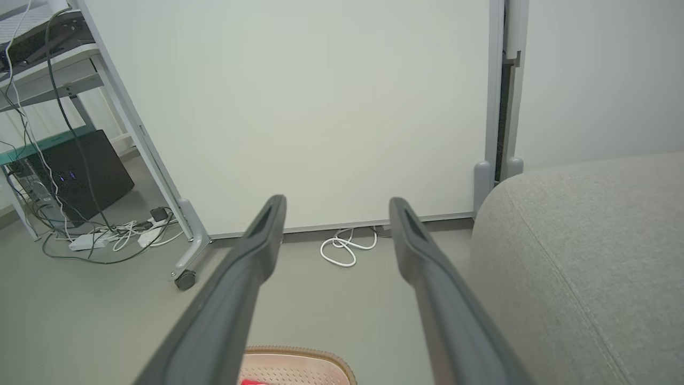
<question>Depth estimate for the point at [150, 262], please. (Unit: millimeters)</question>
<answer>1046mm</answer>
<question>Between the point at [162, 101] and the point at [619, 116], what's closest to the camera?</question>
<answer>The point at [619, 116]</answer>
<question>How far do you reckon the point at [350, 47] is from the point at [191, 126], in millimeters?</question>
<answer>512mm</answer>
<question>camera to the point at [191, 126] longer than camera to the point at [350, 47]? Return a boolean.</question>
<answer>True</answer>
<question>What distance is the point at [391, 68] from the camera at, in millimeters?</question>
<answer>618mm</answer>
